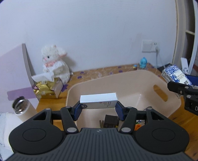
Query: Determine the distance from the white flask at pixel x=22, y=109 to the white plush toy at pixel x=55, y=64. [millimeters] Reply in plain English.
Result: My estimate is 300 millimetres.
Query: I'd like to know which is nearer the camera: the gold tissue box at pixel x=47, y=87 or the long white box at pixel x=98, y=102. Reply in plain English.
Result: I'd say the long white box.
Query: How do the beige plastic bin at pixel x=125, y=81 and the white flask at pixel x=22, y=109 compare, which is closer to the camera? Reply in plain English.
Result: The white flask, it seems.
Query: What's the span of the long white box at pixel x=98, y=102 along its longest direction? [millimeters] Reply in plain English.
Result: It's about 56 millimetres long.
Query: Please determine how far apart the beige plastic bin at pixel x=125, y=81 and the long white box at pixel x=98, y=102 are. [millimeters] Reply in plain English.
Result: Close to 216 millimetres.
